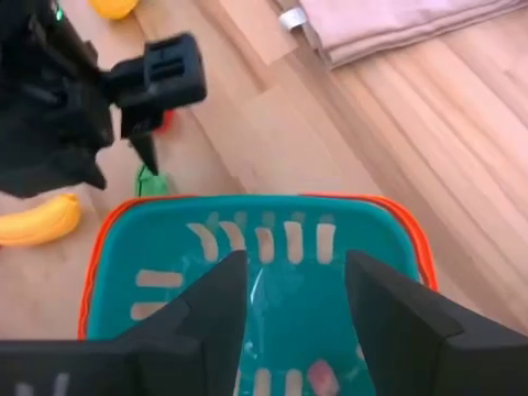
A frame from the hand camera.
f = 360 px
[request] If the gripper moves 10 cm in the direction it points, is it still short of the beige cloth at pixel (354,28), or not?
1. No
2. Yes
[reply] 2
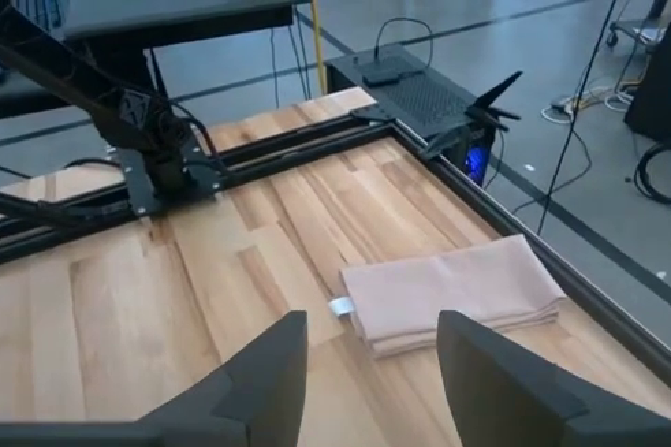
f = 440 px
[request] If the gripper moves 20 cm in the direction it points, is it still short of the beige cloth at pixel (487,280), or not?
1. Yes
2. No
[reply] 1
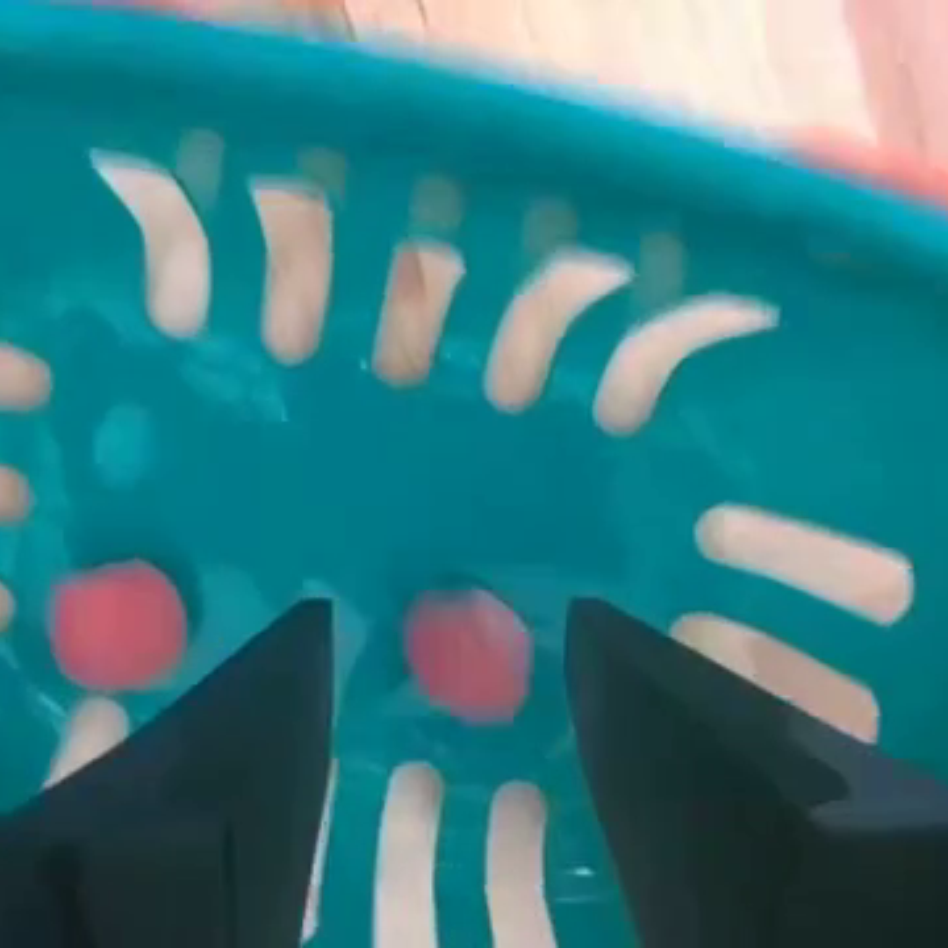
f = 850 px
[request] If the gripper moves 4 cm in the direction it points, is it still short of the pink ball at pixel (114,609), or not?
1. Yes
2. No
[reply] 1
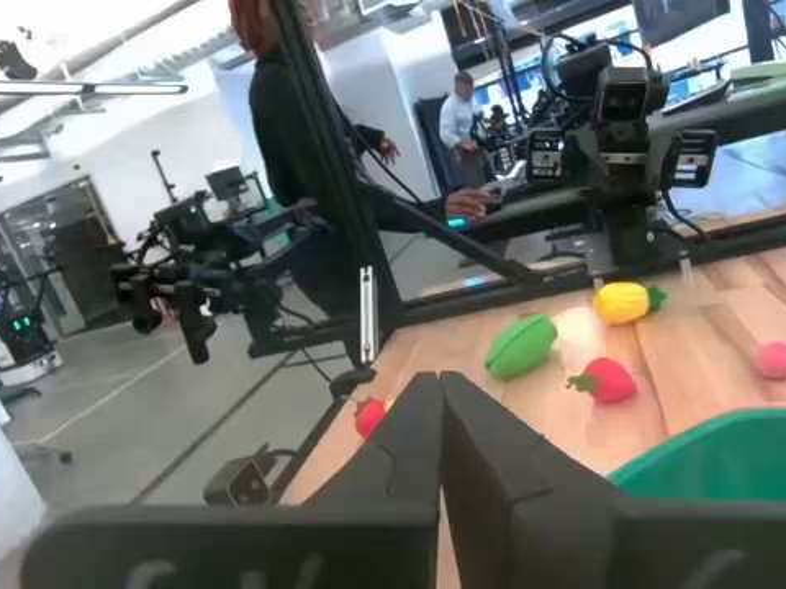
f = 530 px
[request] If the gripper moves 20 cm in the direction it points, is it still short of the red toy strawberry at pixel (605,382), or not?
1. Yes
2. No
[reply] 1
